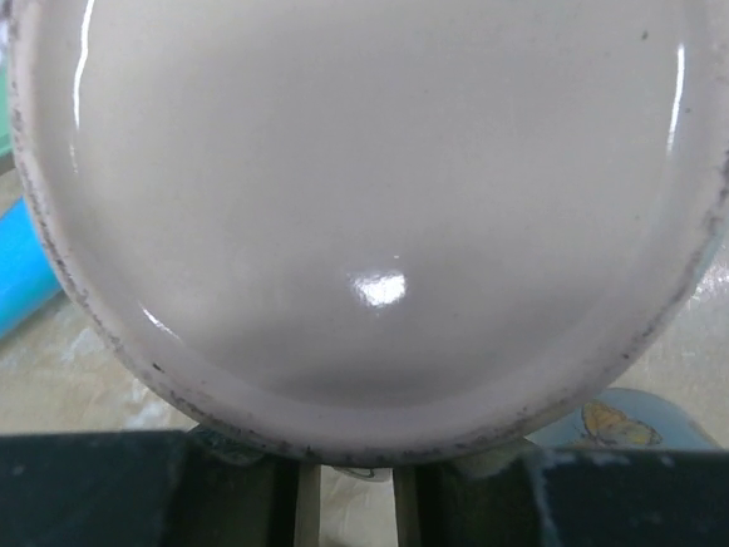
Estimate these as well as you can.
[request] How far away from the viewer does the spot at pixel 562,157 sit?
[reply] 0.076m
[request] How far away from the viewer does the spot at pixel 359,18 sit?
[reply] 0.077m
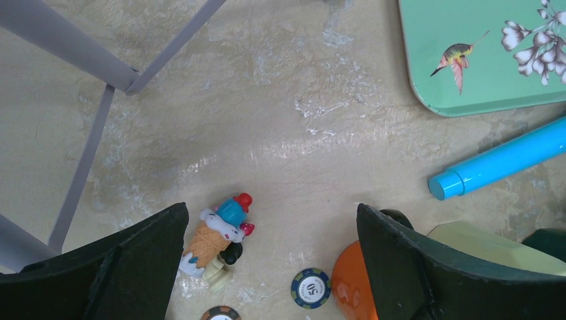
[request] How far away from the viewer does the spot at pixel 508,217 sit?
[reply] 0.317m
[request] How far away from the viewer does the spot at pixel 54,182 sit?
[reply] 0.246m
